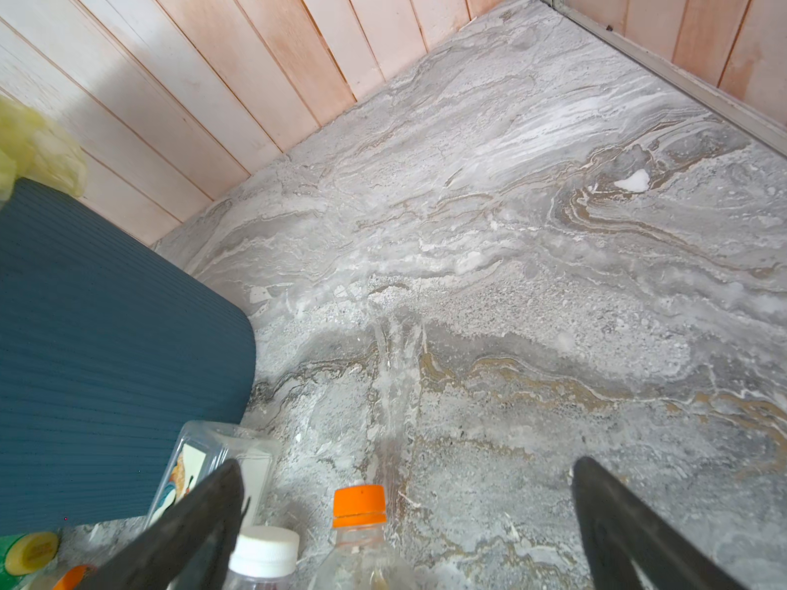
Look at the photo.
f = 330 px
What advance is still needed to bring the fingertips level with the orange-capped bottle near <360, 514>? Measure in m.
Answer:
0.052 meters
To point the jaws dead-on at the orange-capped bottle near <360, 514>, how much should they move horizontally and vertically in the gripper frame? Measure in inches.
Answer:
left: 0.9 inches, down: 4.1 inches
